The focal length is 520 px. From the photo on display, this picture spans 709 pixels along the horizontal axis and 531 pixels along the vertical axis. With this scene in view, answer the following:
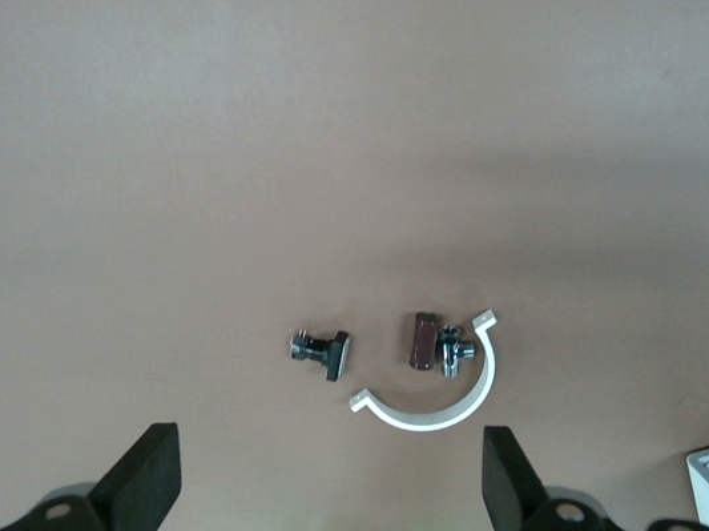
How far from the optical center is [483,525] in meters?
0.678

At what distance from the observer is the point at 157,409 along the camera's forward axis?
63.6 cm

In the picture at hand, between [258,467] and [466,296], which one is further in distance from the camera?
[258,467]

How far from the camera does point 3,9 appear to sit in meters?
0.504

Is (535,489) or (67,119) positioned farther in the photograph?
(67,119)

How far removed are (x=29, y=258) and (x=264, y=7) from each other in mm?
377

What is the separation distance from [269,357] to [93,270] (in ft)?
0.724

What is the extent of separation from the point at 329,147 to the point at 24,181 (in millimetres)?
330

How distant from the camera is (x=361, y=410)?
2.068 ft

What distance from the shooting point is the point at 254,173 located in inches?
21.58

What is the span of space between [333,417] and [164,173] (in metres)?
0.344

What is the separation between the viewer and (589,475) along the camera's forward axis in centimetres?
65.2

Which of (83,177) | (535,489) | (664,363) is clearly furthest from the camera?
(664,363)

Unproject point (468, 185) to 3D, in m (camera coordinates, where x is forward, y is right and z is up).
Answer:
(0.547, 0.122, 0.085)

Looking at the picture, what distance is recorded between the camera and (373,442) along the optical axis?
2.112 feet

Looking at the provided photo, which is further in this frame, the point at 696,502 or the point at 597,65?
the point at 696,502

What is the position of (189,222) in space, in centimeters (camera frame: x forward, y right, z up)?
(56.5, -18.0, 4.7)

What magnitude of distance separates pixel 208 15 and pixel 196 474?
54.0cm

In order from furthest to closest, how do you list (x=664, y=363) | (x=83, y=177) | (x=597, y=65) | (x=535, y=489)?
1. (x=664, y=363)
2. (x=83, y=177)
3. (x=597, y=65)
4. (x=535, y=489)

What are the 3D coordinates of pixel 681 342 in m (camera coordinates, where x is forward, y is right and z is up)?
(0.597, 0.385, -0.091)

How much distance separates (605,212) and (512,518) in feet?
1.661

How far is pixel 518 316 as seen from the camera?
0.590 meters

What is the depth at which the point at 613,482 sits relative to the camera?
65.5cm
